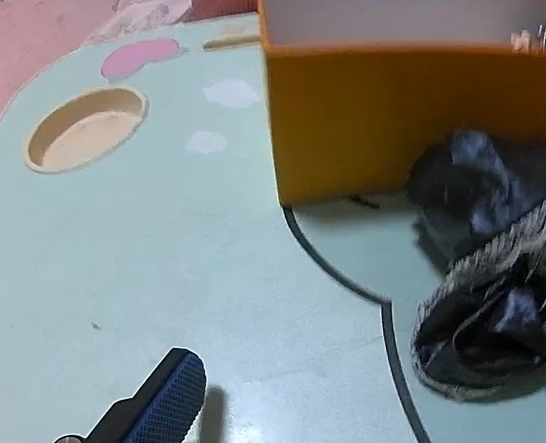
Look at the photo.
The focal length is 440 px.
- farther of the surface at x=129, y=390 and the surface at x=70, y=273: The surface at x=70, y=273.
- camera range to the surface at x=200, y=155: 21.5 centimeters.
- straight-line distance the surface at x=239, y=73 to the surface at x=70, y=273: 15.8 centimeters.
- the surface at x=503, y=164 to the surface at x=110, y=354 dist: 15.5 centimeters.
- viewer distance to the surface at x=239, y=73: 26.4 centimeters.
